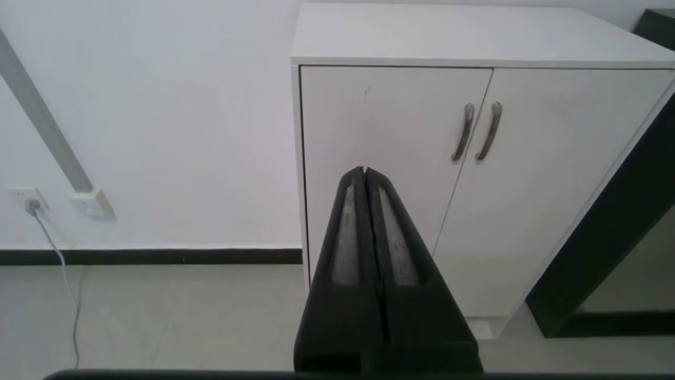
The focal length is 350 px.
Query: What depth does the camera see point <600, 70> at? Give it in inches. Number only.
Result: 16.6
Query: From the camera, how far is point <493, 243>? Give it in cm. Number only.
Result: 63.3
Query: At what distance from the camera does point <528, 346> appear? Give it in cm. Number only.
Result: 91.0
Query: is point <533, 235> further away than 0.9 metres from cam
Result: Nope.
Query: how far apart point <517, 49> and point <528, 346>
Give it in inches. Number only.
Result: 31.6
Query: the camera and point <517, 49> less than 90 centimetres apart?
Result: Yep.
